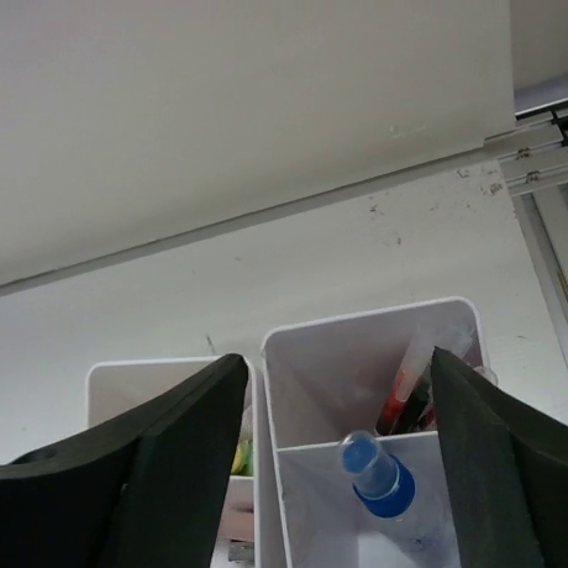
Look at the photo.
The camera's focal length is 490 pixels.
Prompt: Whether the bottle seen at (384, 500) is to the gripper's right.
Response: Yes

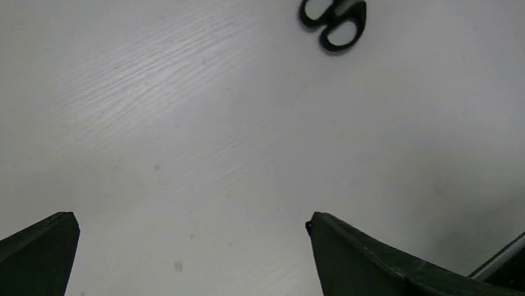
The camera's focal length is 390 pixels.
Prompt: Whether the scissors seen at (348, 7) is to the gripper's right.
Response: Yes

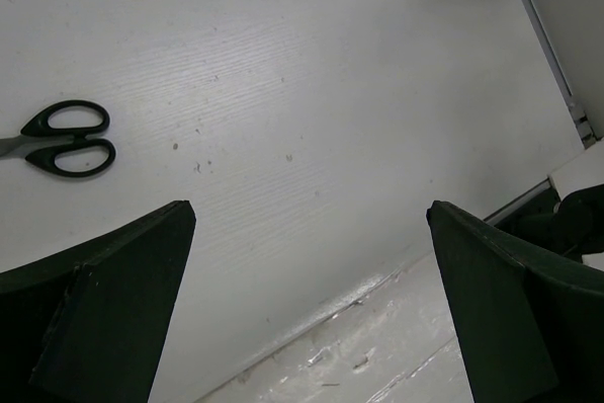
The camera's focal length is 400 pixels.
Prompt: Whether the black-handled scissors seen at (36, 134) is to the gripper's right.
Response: No

